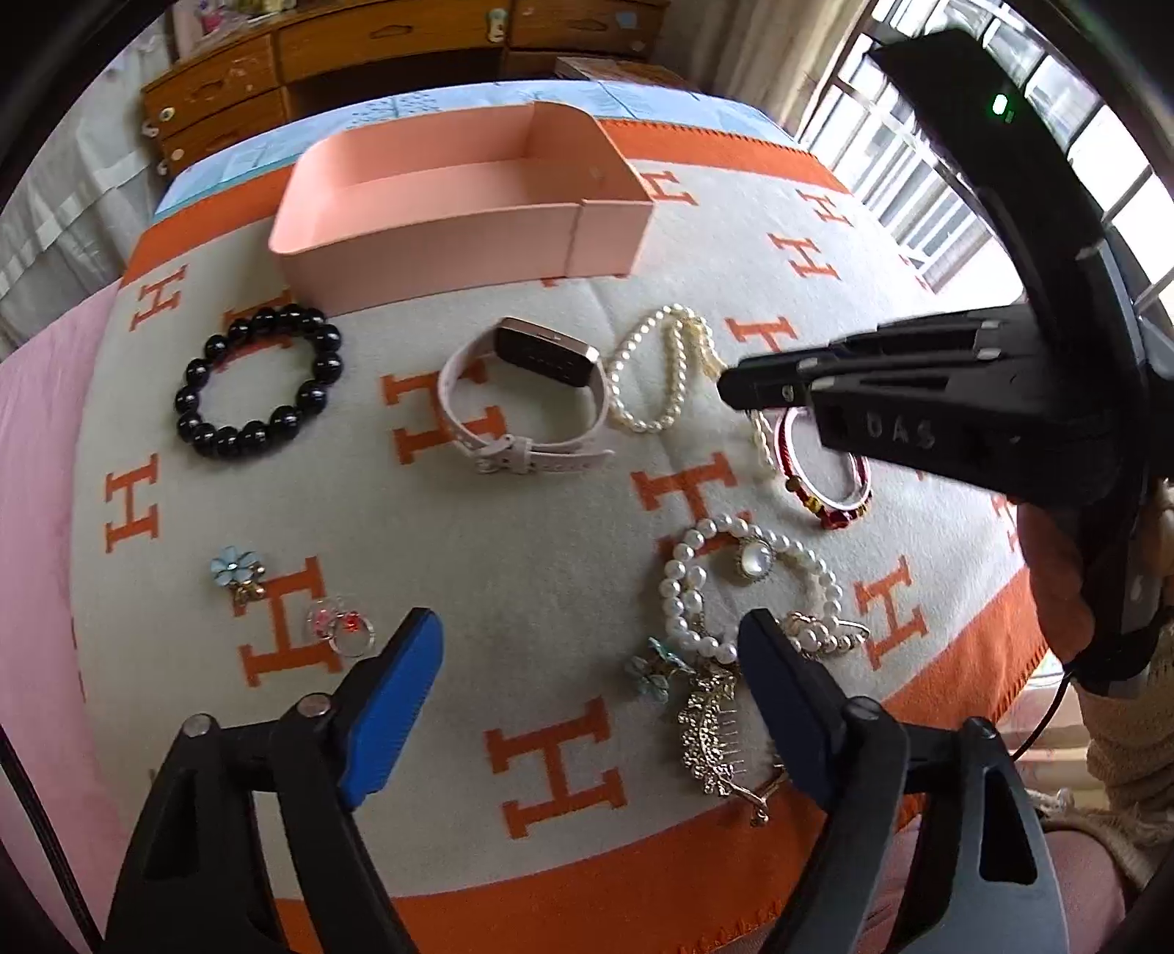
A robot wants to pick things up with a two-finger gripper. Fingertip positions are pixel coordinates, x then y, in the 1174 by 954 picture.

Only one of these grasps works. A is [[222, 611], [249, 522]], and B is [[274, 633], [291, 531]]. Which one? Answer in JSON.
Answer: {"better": "A", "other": "misses"}

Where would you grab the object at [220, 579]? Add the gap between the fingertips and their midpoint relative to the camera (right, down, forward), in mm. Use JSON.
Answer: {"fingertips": [[236, 616], [251, 526]], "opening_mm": 37, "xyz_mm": [-134, 29, 139]}

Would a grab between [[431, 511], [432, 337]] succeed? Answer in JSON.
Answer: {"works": false, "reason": "slips"}

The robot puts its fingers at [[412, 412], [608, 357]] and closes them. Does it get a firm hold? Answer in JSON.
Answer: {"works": true}

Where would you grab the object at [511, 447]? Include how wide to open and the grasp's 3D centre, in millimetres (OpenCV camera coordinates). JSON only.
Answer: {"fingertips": [[416, 397], [627, 412]], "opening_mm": 87, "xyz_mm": [-25, -38, 178]}

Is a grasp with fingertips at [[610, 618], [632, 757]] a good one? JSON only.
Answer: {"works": false, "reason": "slips"}

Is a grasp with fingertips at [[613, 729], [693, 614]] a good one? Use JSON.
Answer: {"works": true}

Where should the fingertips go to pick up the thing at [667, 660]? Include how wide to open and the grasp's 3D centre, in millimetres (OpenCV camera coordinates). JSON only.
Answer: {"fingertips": [[619, 709], [685, 630]], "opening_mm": 39, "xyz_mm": [25, 63, 155]}

